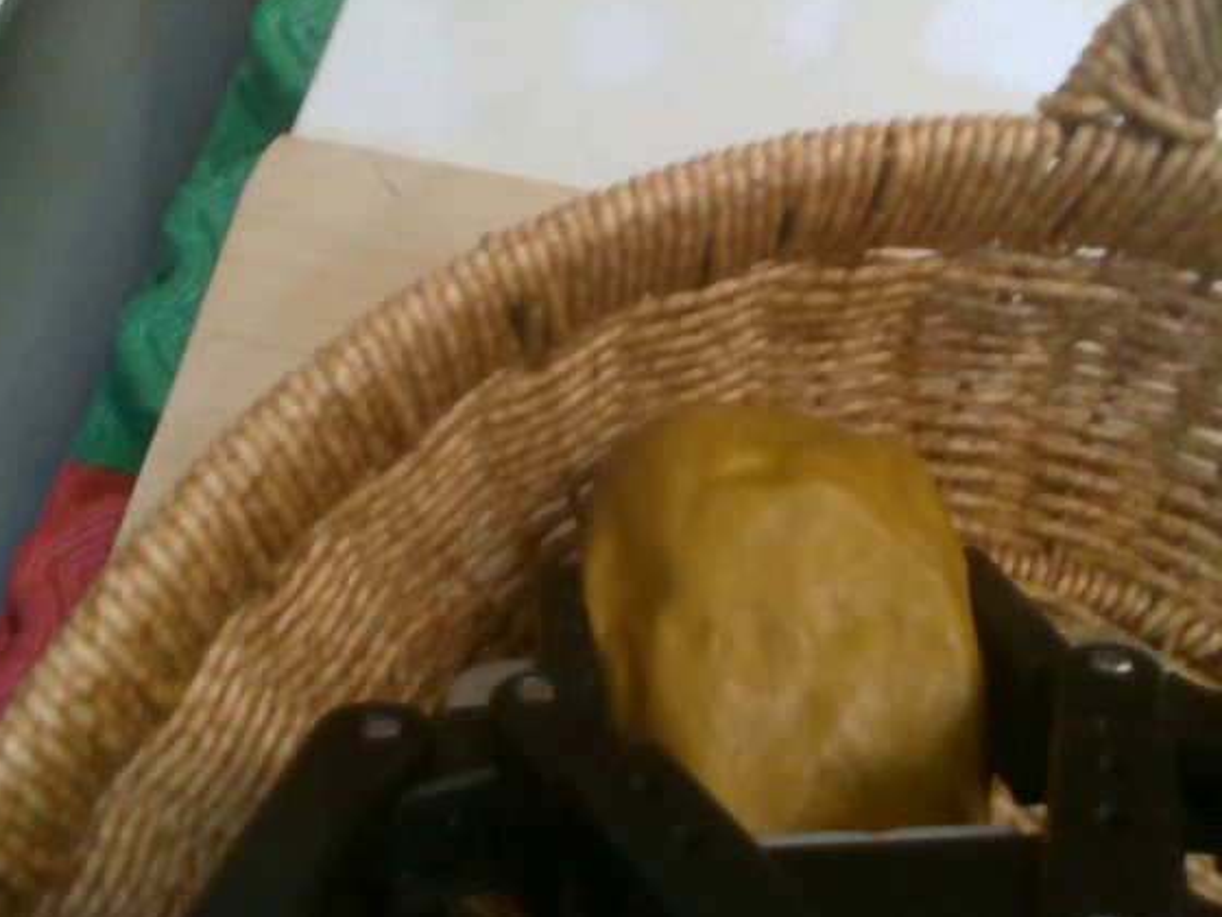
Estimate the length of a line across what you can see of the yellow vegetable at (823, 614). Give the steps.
Actual size ~ 4.7 cm
Edge pixels: (592, 630), (969, 605)
Size in pixels = sqrt((969 - 592)**2 + (630 - 605)**2) = 378 px
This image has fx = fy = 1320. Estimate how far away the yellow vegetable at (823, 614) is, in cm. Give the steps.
Distance from the camera = focal length * actual size / size in pixels = 1320 * 4.7 / 378 = 16.4 cm
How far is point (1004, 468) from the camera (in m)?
0.226
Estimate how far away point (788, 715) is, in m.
0.153
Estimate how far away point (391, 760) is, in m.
0.127
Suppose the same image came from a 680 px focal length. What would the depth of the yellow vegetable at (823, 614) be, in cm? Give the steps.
Distance from the camera = focal length * actual size / size in pixels = 680 * 4.7 / 378 = 8.5 cm
